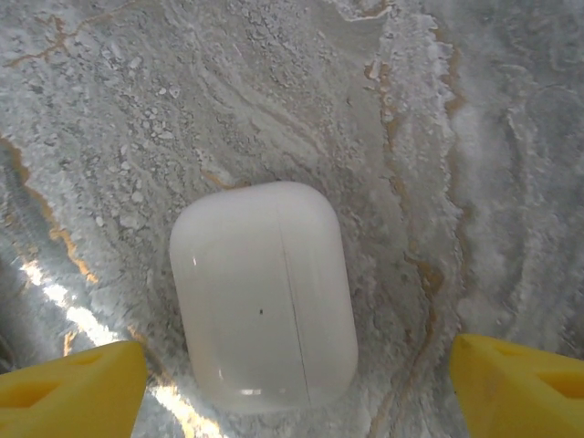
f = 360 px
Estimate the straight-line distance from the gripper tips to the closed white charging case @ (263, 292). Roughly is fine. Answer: Approximately 2 centimeters.
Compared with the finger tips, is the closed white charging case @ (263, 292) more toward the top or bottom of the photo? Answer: Top.
